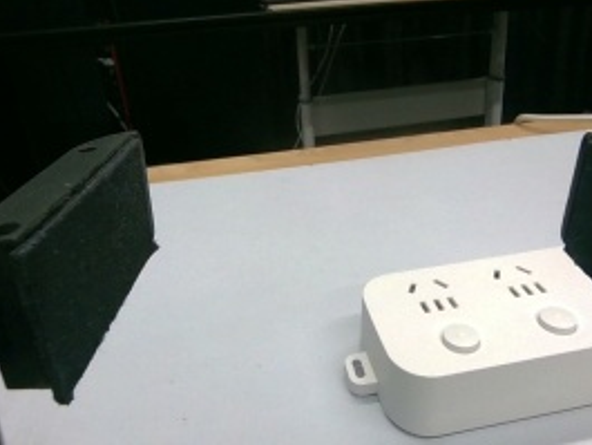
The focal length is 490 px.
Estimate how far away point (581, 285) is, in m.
0.22
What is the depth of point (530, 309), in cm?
20.6
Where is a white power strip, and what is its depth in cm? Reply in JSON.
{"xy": [501, 343], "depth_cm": 18.8}
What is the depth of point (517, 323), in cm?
19.9
